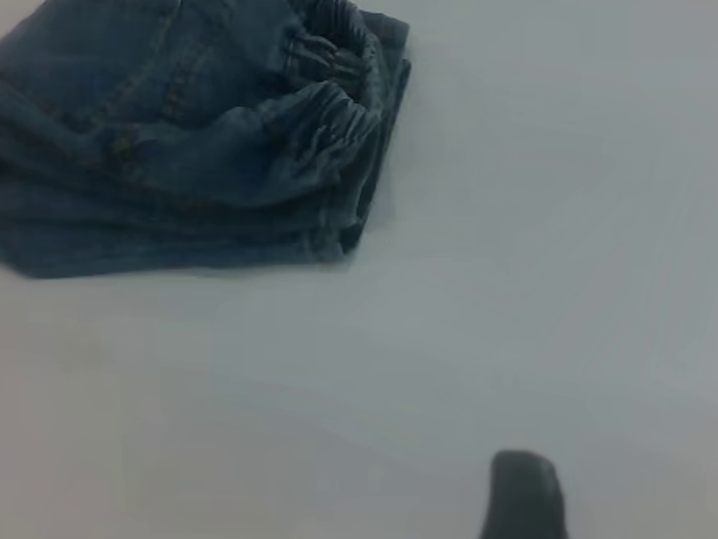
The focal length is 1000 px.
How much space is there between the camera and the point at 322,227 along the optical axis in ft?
1.814

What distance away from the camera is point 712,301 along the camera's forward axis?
21.15 inches

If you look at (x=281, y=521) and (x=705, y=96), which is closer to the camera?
(x=281, y=521)

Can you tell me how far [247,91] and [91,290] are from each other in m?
0.142

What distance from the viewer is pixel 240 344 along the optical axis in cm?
53.8

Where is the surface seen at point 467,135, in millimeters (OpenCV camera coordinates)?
(69, -85, 628)

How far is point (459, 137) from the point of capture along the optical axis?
2.059ft

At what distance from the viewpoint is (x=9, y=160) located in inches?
22.39

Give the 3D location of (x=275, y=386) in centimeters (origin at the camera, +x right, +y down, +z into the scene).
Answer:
(-4.3, 6.1, 52.0)

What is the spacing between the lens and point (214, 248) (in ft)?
1.835

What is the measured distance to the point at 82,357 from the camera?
537mm

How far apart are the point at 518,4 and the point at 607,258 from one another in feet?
0.782

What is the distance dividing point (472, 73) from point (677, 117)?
0.137m

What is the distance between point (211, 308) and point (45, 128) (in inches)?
5.38

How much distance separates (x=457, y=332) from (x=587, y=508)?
42.9cm

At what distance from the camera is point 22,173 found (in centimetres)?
57.2

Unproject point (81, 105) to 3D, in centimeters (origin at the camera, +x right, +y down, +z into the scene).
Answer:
(-15.9, -9.4, 58.5)

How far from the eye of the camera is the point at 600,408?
0.500 m

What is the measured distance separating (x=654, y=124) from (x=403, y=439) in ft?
0.896
